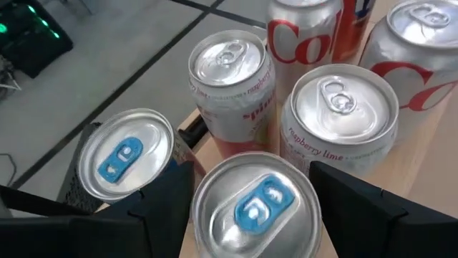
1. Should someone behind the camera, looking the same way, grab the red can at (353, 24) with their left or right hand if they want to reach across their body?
Left.
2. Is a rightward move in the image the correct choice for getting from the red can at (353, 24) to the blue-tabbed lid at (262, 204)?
No.
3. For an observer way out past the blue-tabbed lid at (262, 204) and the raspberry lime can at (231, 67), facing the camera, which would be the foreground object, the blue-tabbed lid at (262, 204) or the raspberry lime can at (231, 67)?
The raspberry lime can.
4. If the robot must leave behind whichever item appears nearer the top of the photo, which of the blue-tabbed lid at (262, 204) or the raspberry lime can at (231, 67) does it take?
The blue-tabbed lid.
